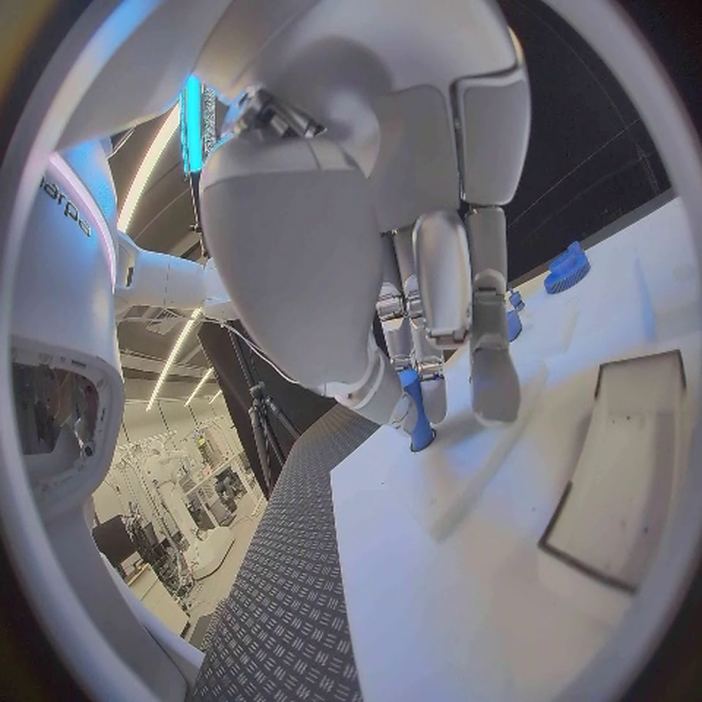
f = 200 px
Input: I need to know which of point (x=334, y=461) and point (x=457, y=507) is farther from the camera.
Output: I'd go with point (x=334, y=461).
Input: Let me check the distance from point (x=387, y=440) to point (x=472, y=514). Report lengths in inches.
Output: Looks like 5.0 inches.
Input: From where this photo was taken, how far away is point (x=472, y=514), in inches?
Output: Roughly 2.6 inches.
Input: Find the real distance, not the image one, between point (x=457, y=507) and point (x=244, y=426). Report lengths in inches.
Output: Best guess: 58.5 inches.
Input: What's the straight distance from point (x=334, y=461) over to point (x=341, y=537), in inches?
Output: I get 5.2 inches.
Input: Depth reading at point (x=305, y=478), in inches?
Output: 9.8 inches or so.
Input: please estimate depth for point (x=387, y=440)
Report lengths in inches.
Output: Estimated at 7.5 inches.
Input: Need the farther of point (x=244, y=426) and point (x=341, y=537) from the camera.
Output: Point (x=244, y=426) is deeper.
